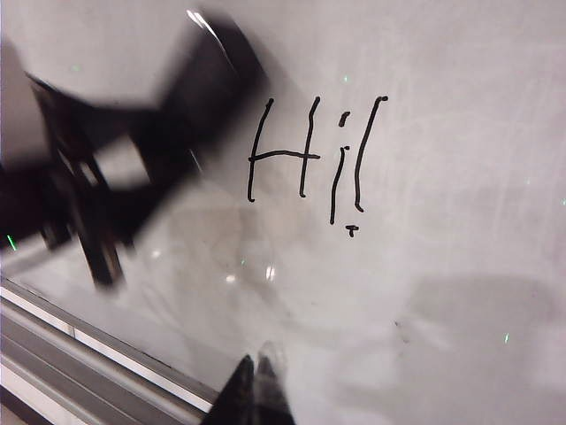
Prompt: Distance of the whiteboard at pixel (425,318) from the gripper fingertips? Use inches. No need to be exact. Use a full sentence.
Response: The gap from the gripper tips to the whiteboard is around 8 inches.

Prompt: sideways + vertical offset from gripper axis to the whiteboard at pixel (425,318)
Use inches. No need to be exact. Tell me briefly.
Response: You'd move 4 inches right and 5 inches down.

